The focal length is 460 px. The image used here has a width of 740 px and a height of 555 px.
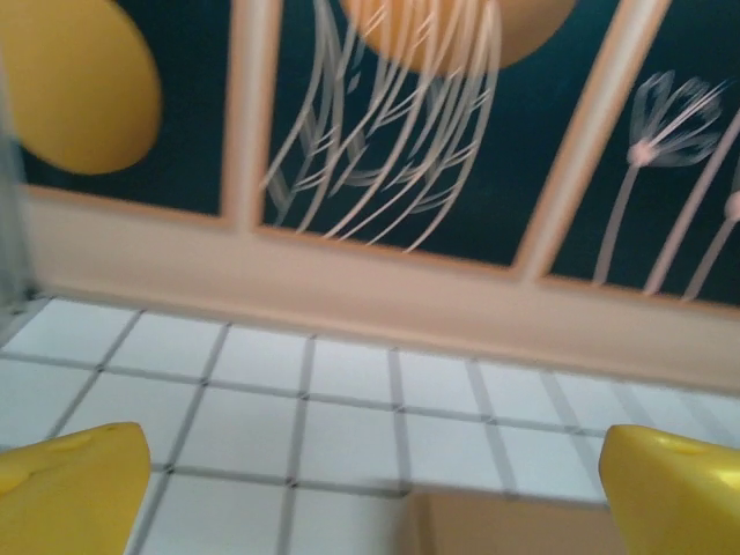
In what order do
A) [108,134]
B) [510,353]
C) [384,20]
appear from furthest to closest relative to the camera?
[510,353]
[108,134]
[384,20]

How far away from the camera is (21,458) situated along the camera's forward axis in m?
0.07

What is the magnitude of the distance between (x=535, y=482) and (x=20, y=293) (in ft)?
1.96

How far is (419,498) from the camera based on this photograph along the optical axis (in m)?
0.36

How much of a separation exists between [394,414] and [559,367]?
0.26 m

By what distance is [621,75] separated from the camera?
0.45 meters

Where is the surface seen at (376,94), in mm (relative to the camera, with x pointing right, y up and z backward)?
(9, 185, -455)

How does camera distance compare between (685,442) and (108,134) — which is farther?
(108,134)

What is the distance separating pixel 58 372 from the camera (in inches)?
16.84

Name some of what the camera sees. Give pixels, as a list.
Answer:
- box (509, 527)

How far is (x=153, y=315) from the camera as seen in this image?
1.721 feet

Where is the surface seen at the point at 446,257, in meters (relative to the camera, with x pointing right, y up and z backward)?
(0.094, 0.027, -0.547)

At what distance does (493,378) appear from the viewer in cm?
54.8

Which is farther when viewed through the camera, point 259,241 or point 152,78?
point 259,241

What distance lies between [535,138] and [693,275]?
28.6 cm

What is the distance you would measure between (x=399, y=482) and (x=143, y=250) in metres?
0.38

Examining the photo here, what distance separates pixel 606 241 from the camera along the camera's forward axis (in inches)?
21.29

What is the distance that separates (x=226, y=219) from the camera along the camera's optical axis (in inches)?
20.37
